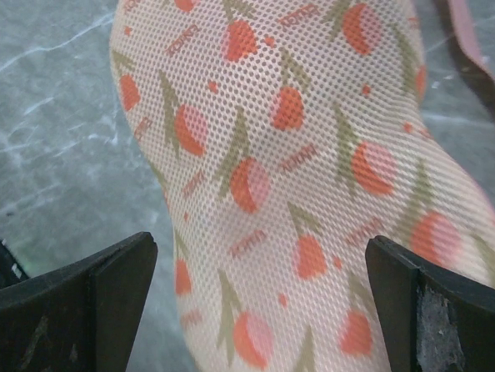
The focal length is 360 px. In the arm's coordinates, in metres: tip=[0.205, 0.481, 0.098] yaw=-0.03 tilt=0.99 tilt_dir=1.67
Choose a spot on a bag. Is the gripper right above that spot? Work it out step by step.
Bag: at (306, 158)
Where the gripper would land: (280, 242)
Offset right in the picture ≈ 0.015 m
Offset up in the picture ≈ 0.043 m
Picture right, in the arm's axes = (cos(yaw), sin(yaw)) = (cos(-0.03), sin(-0.03)) = (1.000, -0.030)
Picture up, in the arm's axes = (-sin(yaw), cos(yaw)) = (0.030, 1.000)
Move = offset right × picture right + offset up × picture up = 0.015 × (1.000, -0.030) + 0.043 × (0.030, 1.000) = (0.016, 0.043) m
New position = tip + move = (0.205, 0.481) + (0.016, 0.043) = (0.221, 0.524) m
Length of the move = √(0.016² + 0.043²) = 0.046 m
Lined up (within 0.02 m)? 0.046 ≥ 0.02, so no
